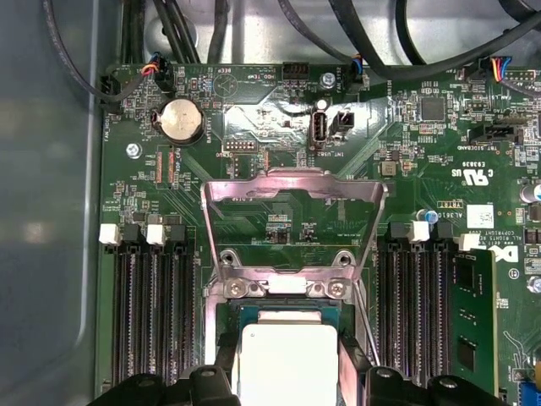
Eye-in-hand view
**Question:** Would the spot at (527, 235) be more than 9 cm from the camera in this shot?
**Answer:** Yes

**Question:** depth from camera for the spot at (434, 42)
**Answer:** 17.9 cm

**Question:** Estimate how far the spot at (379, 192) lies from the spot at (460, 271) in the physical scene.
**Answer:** 5.0 cm

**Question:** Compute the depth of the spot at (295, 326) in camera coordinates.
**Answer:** 14.8 cm

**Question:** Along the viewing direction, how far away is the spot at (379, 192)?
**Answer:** 16.2 cm

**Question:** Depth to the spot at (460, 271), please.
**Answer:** 14.7 cm

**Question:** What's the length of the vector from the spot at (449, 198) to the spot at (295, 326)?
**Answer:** 9.6 cm

